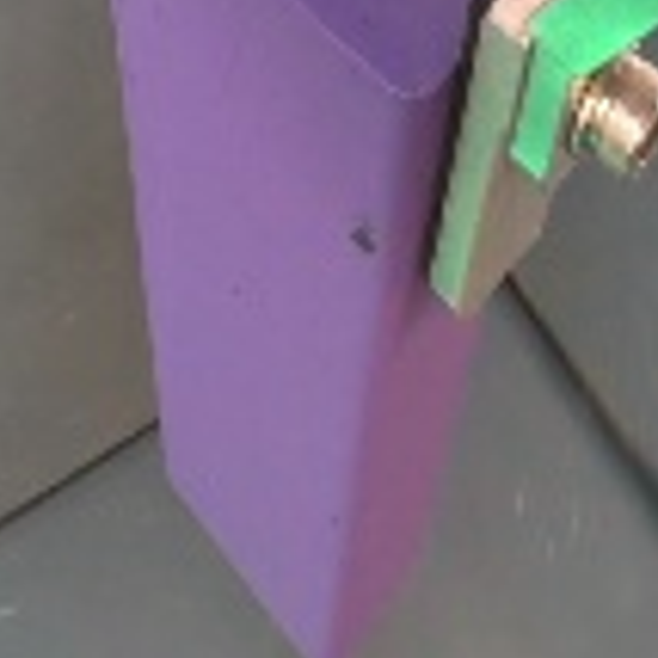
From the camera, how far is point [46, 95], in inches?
It's about 15.8 inches away.

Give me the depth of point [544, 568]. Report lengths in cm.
Maybe 43.8 centimetres.

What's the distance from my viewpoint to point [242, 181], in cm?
Close to 16.1 centimetres.

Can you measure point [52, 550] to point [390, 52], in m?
~0.343 metres

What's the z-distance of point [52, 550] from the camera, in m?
Roughly 0.422 metres from the viewpoint.

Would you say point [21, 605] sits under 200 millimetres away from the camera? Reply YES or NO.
NO.

